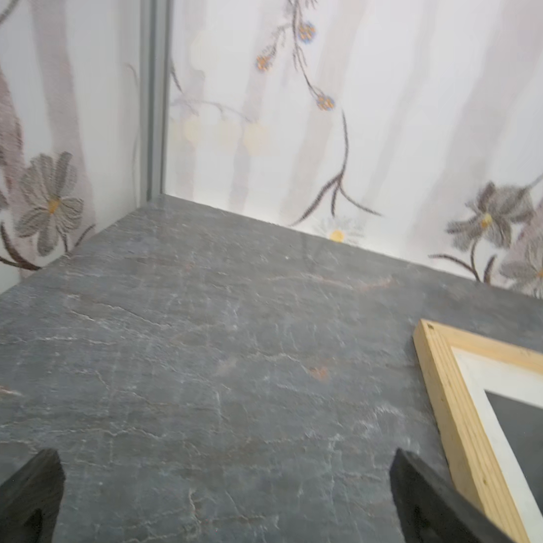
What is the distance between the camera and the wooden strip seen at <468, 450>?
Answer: 212 mm
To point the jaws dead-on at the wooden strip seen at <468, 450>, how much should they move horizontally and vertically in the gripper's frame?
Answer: Right by 156 mm, down by 101 mm
